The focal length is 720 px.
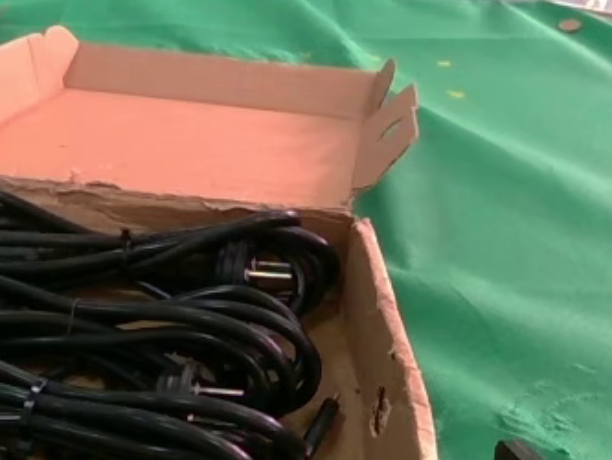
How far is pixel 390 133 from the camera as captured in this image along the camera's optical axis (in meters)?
0.40

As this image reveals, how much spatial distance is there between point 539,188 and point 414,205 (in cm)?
8.4

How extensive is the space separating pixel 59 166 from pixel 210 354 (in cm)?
17.4

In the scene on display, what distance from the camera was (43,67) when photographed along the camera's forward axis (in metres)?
0.49

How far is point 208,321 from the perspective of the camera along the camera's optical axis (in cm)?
28.9

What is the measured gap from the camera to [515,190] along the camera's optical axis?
0.46 meters

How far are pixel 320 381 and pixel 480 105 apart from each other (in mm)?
306

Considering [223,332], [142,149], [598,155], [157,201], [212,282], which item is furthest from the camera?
[598,155]

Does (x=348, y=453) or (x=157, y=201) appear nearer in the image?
(x=348, y=453)

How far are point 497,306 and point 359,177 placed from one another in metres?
0.09

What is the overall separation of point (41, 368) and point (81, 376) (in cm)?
1.7

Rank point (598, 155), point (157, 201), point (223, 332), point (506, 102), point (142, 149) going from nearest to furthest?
1. point (223, 332)
2. point (157, 201)
3. point (142, 149)
4. point (598, 155)
5. point (506, 102)

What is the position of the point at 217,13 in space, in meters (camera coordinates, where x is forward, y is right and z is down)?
(0.650, -0.082, -0.200)

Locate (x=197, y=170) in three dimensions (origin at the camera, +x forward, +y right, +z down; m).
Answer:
(0.421, -0.064, -0.035)

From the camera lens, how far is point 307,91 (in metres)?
0.51

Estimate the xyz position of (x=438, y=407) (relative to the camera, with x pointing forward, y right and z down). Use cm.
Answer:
(32.4, 5.5, 7.5)

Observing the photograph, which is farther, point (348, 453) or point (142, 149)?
point (142, 149)

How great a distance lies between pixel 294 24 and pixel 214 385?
0.42 meters

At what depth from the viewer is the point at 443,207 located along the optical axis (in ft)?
1.43

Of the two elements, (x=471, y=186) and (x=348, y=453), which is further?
(x=471, y=186)

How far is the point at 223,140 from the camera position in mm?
458

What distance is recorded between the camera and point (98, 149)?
0.43m

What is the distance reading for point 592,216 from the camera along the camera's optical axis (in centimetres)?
44.3
